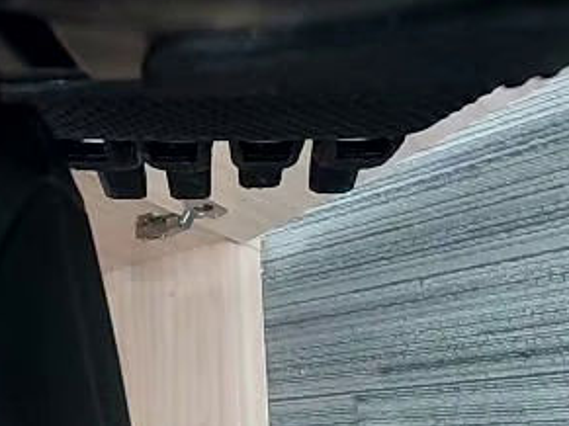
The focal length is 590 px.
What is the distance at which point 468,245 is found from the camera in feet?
2.147

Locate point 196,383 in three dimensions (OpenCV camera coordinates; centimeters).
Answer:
(-11.0, 21.2, 70.9)

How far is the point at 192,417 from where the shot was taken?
0.699 meters

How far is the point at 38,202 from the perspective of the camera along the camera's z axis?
0.166ft

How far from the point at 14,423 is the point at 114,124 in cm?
3.7

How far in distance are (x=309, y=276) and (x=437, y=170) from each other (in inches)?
7.52

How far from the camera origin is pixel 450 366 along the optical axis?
62.4 centimetres

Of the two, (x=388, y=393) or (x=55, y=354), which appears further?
(x=388, y=393)

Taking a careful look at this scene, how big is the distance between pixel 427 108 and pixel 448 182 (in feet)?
2.087

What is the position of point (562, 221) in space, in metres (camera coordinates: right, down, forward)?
(0.271, 0.012, 0.613)

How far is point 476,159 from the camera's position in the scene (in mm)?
679

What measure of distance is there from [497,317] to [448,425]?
12.2 centimetres

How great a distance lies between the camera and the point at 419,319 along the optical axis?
0.657 metres

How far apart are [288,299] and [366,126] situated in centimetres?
68.5

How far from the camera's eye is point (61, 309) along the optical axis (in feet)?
0.166

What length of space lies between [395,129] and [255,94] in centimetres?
2.2

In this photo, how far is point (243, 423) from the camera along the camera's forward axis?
66.1cm

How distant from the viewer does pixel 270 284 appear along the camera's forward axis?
77.2 centimetres

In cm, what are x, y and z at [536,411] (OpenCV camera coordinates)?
(24.4, 19.2, 57.0)

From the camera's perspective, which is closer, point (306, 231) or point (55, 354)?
point (55, 354)
